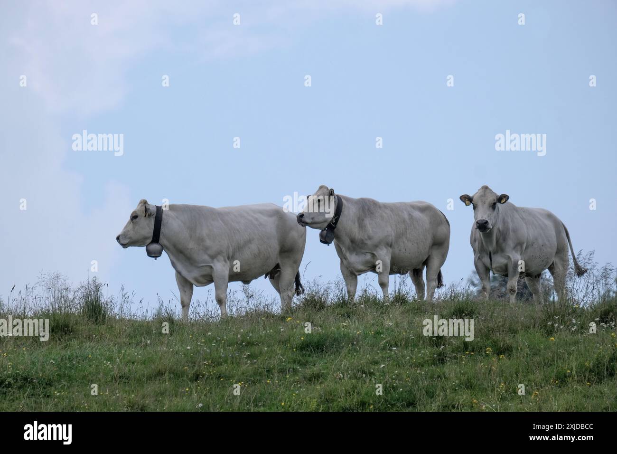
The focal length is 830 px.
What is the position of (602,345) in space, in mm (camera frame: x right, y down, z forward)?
(3845, 1546, 10883)

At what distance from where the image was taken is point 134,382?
34.7 ft

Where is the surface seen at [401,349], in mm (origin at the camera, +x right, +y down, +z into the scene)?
(1268, 1668, 11336)

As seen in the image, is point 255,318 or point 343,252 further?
point 343,252

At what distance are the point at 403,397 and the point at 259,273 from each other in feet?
22.6

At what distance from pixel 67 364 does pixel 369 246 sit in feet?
21.8

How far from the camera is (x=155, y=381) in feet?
34.7

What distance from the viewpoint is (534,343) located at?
11242 millimetres

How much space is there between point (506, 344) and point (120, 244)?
24.1 feet

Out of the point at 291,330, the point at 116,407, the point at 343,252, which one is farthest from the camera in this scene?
the point at 343,252

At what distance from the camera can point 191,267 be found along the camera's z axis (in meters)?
15.4

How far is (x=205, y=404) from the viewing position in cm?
979

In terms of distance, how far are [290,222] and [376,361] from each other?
239 inches

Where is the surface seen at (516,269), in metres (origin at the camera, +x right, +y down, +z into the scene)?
(4.01, 0.83, 16.09)

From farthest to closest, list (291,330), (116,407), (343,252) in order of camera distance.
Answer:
(343,252) > (291,330) > (116,407)

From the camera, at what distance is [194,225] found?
1544 cm

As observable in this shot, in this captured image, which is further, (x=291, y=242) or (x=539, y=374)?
(x=291, y=242)

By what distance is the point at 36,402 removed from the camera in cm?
999

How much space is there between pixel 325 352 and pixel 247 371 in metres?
1.25

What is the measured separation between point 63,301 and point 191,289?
8.34ft

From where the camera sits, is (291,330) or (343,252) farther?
(343,252)

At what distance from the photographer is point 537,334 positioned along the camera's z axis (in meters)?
11.5

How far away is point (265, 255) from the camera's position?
53.0 feet
